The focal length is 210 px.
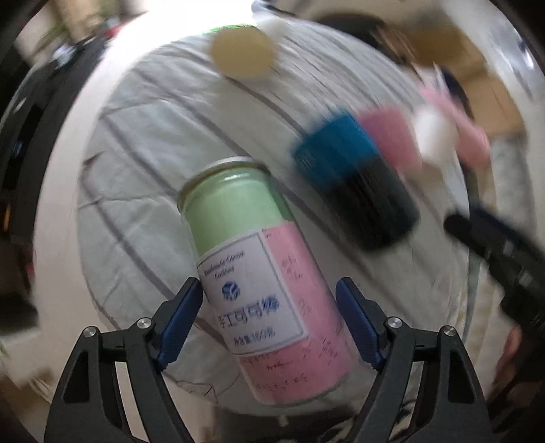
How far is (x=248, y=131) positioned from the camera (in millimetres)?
179

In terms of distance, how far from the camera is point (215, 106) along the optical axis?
0.177 metres

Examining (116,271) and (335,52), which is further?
(335,52)

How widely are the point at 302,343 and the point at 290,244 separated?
4.9 cm

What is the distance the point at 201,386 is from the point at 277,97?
0.953 ft

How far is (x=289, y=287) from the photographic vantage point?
0.309 feet

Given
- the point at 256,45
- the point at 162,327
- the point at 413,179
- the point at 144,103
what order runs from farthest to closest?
the point at 413,179, the point at 144,103, the point at 256,45, the point at 162,327

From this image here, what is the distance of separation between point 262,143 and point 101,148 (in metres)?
0.166

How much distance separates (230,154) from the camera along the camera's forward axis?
17.3cm

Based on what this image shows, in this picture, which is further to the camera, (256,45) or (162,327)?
(256,45)

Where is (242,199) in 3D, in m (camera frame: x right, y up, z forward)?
(-0.013, 0.013, 0.107)

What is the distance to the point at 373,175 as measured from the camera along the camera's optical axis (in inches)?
5.13

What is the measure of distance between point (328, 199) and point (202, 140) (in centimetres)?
12.0

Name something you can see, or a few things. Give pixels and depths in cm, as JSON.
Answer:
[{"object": "round table", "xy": [164, 112], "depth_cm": 16.6}]

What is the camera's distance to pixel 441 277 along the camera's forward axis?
0.648 feet

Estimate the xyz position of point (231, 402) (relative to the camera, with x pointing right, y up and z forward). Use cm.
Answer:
(-3.4, -16.8, 14.3)

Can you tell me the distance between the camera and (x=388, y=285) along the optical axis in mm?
183

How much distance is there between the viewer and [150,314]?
0.466 ft
